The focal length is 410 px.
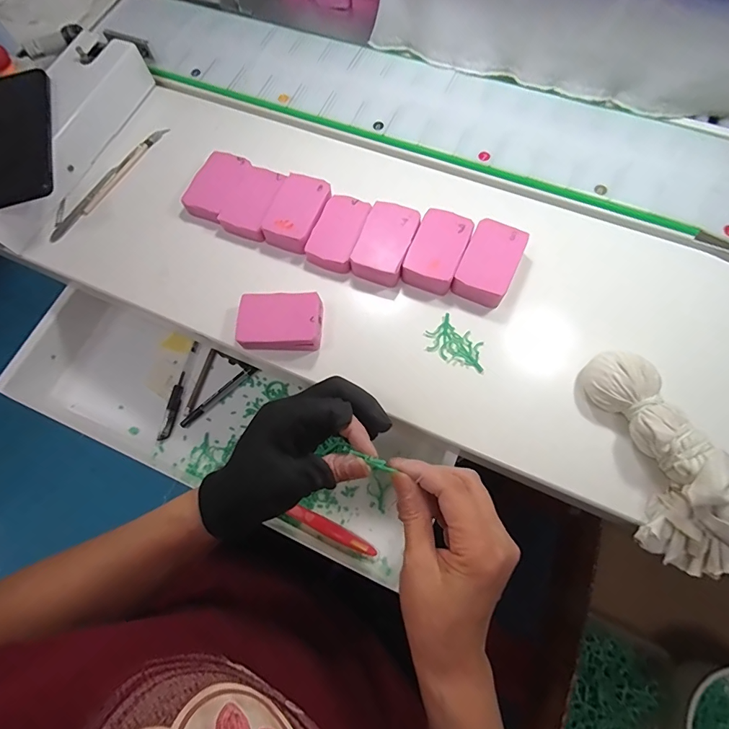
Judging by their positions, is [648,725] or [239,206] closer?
[239,206]

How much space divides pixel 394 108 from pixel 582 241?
24.0 centimetres

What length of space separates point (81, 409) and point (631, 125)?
658mm

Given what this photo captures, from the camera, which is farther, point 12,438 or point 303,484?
point 12,438

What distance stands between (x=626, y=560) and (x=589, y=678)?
159mm

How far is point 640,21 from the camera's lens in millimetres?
362

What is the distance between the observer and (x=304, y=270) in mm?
390

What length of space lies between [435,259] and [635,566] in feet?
1.627

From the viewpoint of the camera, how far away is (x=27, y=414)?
136.4 centimetres

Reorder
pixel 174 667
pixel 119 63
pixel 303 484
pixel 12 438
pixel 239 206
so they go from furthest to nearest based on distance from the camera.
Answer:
pixel 12 438 > pixel 119 63 > pixel 239 206 > pixel 303 484 > pixel 174 667

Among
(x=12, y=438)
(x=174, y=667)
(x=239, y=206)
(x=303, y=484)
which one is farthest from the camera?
(x=12, y=438)

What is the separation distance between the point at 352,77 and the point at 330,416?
0.401 metres

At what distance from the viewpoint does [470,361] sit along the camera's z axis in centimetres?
35.0

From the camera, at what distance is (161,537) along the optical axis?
268 millimetres

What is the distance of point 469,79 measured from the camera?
0.442m

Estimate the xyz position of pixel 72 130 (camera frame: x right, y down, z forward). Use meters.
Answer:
(-0.299, -0.239, 0.417)

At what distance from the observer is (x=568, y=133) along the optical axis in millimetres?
412

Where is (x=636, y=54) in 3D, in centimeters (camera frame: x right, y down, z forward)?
(25.2, -28.8, 38.3)

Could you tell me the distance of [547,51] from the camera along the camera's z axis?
1.360ft

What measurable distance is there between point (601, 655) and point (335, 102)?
0.689 m

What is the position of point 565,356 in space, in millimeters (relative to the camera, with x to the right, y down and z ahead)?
(171, -7, 352)

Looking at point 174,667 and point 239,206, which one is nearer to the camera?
point 174,667

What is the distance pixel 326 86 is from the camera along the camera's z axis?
0.453m
